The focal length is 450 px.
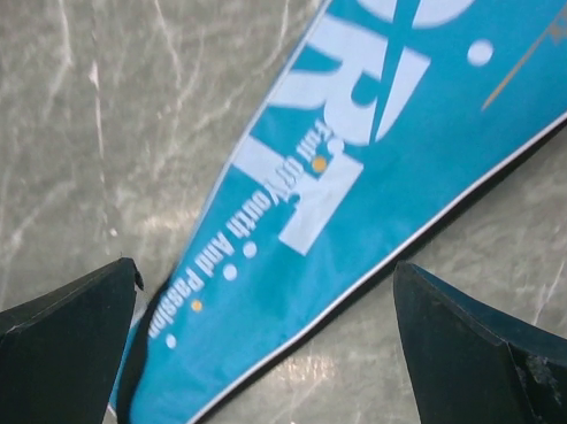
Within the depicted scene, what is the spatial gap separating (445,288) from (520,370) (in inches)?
1.86

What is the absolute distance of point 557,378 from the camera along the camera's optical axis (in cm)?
6.2

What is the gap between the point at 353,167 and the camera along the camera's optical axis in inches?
13.38

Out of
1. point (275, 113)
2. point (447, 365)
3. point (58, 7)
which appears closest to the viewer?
point (447, 365)

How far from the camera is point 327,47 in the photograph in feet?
1.176

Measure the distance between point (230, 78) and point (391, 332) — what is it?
0.260 m

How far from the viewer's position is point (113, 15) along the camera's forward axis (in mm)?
452

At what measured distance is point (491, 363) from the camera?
0.263 feet

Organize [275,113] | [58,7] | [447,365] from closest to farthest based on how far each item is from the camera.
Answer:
[447,365] → [275,113] → [58,7]

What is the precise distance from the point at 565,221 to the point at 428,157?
0.111m

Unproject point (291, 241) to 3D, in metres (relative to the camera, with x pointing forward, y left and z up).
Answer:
(0.346, -0.006, -0.023)

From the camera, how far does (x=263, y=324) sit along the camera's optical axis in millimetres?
348

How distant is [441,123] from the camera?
0.322 metres

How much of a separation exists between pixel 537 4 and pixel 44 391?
14.02 inches

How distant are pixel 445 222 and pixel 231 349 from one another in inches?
7.42

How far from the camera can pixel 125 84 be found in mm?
442

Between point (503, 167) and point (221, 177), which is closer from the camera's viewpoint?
point (503, 167)

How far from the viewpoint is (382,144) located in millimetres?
335

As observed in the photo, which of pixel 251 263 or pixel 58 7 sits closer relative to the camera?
pixel 251 263

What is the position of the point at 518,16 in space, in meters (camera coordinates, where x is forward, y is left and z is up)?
(0.309, -0.161, 0.134)

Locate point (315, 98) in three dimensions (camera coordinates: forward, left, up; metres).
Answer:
(0.358, -0.025, 0.090)

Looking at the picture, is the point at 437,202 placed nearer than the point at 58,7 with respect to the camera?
Yes

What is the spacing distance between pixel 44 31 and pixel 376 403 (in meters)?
0.492
